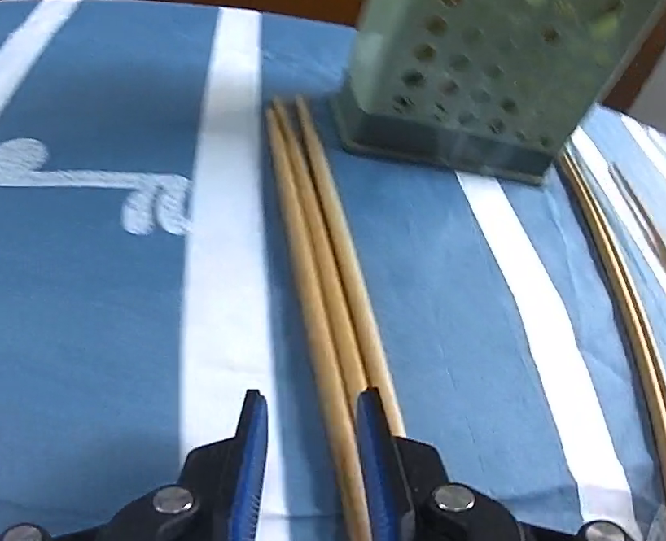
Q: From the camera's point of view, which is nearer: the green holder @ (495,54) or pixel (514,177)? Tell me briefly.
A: Of the green holder @ (495,54) and pixel (514,177), the shallower in depth is the green holder @ (495,54).
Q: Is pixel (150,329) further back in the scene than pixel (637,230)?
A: Nope
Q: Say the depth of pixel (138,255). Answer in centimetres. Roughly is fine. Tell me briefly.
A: Relative to the camera, pixel (138,255) sits at a depth of 16 centimetres.
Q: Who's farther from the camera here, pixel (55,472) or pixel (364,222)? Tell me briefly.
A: Between pixel (364,222) and pixel (55,472), the one that lies farther from the camera is pixel (364,222).
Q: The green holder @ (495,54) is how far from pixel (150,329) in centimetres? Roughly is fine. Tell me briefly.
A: The real-world distance between pixel (150,329) and the green holder @ (495,54) is approximately 18 centimetres.
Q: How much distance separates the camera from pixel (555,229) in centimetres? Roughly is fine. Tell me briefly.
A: Looking through the camera, pixel (555,229) is about 24 centimetres away.
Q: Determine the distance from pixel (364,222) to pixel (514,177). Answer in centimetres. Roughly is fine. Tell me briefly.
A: The real-world distance between pixel (364,222) and pixel (514,177) is approximately 11 centimetres.
